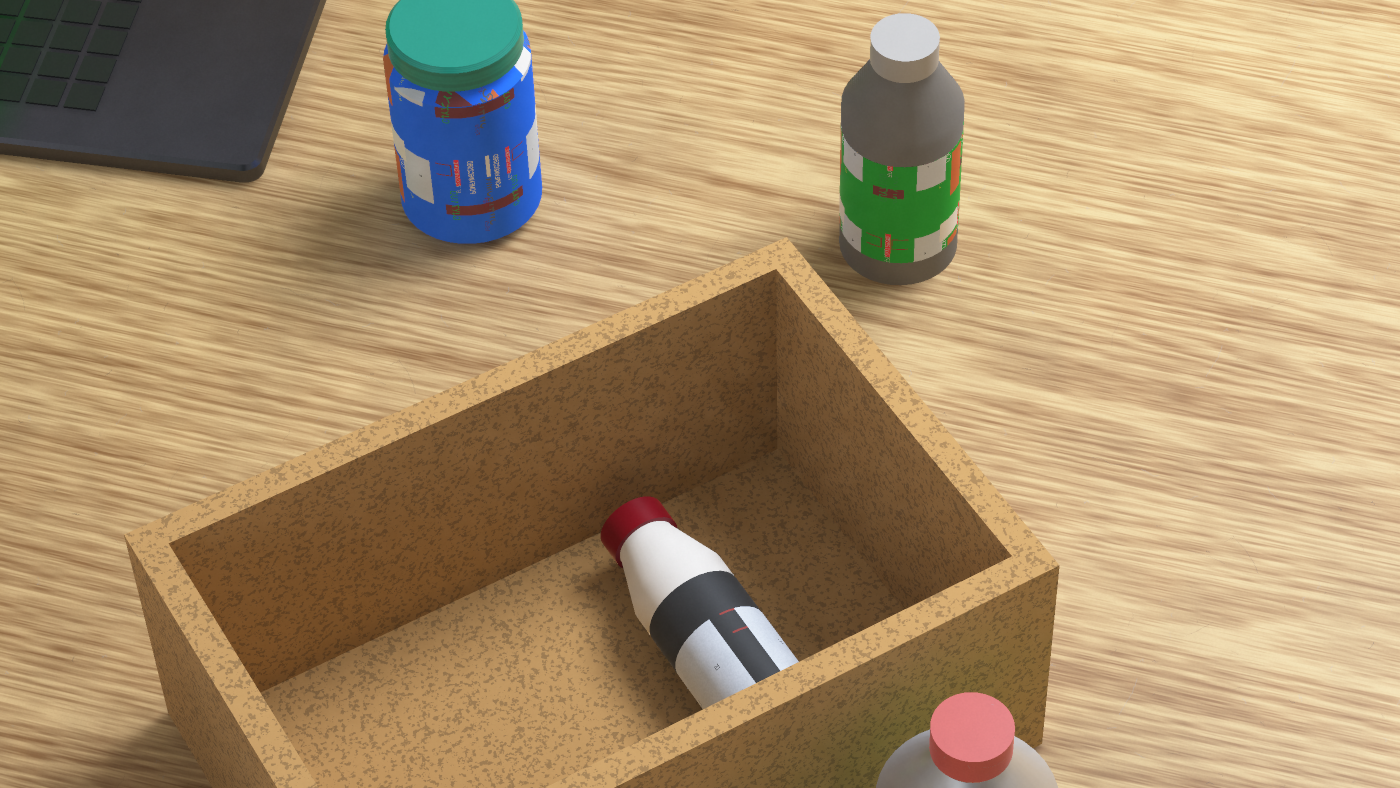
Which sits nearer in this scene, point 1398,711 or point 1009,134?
point 1398,711

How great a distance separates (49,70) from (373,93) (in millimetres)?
156

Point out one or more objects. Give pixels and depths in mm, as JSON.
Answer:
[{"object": "jar", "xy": [463, 117], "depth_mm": 1494}]

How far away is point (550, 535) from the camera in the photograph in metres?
1.432

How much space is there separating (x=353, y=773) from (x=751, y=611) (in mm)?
175

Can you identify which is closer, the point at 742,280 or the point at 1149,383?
the point at 742,280

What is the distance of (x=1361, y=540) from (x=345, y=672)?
0.435 metres

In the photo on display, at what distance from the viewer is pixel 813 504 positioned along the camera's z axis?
57.36 inches

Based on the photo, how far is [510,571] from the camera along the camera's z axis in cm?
143.4

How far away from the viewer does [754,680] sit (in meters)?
1.346

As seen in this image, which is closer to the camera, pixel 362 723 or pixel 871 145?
pixel 362 723

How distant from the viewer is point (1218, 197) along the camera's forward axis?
1.573m

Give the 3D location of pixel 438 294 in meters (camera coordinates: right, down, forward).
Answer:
(-0.120, -0.046, 1.545)

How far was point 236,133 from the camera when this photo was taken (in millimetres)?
1597

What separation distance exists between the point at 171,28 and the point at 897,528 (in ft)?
1.594

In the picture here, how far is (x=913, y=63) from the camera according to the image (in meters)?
1.452

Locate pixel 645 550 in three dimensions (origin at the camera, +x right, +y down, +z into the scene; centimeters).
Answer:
(-2.3, 6.5, 139.7)

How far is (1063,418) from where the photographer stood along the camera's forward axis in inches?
58.62
